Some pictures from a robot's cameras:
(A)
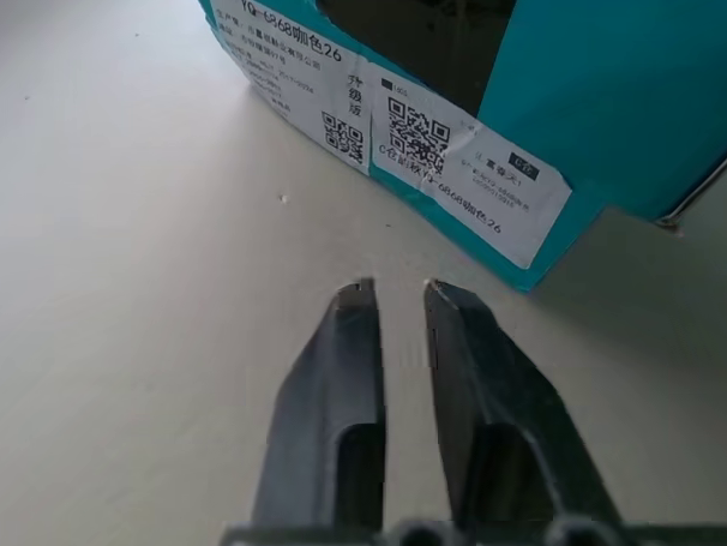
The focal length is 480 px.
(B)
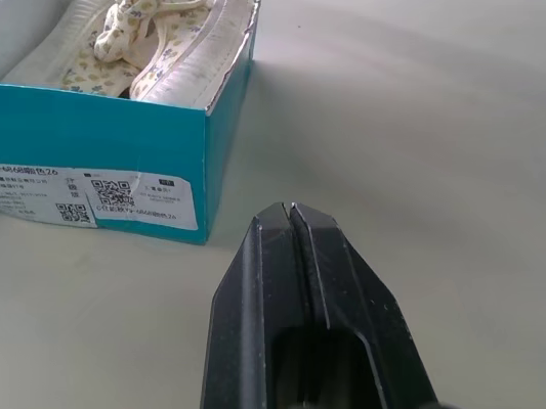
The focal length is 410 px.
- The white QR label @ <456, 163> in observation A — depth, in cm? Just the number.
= 12.5
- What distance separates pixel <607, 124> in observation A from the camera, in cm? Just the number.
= 8.4
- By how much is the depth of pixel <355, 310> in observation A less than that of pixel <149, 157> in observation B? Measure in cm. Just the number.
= 7.2
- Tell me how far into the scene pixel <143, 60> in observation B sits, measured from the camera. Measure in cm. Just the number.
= 22.0
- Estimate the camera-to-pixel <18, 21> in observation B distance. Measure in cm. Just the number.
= 20.1
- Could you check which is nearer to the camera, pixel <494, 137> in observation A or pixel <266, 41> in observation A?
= pixel <494, 137> in observation A
